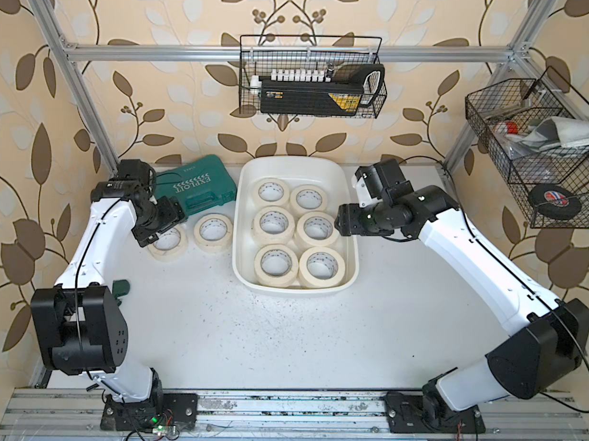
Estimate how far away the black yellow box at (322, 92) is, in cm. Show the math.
Real span ≈ 11.7 cm
Edges: (322, 68), (322, 115)
Apparent span = 115 − 68 = 47 px
Focal length ≈ 350 px
Depth = focal length × real span ÷ apparent span = 350 × 11.7 ÷ 47 = 87.1 cm
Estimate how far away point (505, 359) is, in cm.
45.7
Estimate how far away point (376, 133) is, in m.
1.168
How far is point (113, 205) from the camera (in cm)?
57.6
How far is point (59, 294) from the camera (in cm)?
45.3
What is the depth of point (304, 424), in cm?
74.3
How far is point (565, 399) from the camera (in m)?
0.786
